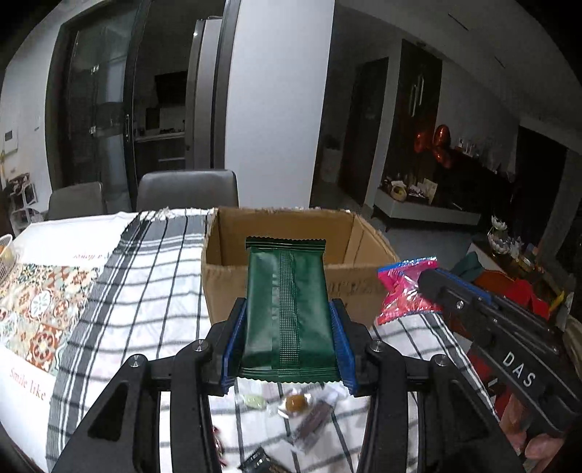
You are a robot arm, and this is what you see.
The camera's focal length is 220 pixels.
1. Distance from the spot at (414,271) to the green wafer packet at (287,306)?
approximately 0.11 m
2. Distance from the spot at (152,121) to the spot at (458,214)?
approximately 4.78 m
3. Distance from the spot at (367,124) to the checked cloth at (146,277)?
approximately 3.09 m
